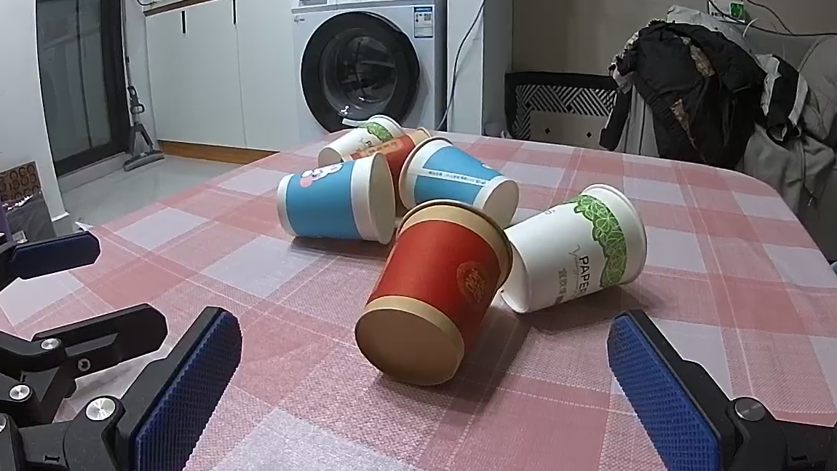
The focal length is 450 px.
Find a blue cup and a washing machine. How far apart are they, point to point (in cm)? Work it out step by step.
Blue cup: pixel (340, 201), depth ≈ 33.4 cm
Washing machine: pixel (369, 30), depth ≈ 151.1 cm
Difference across the image ≈ 59.5 cm
Depth difference = 151.1 - 33.4 = 117.7 cm
Distance = √(difference across the image² + depth difference²) = √(59.5² + 117.7²) = 131.9 cm
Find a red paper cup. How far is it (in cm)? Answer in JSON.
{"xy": [450, 260], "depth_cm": 22.2}
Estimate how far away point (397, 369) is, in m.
0.211
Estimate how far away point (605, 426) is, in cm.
17.8
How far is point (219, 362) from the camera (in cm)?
9.6
